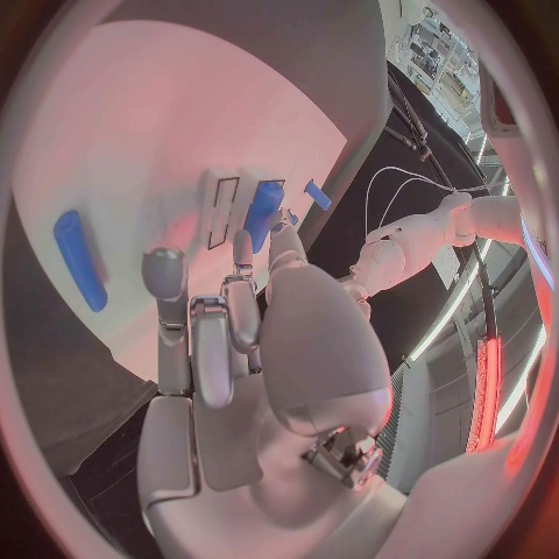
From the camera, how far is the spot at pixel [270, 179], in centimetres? 12.5 cm
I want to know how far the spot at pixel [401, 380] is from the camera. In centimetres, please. 139.3 cm
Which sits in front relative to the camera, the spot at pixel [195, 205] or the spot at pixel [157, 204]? the spot at pixel [157, 204]
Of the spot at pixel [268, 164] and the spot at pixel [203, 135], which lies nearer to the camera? the spot at pixel [203, 135]
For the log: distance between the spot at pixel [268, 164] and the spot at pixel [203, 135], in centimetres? 7.5 cm
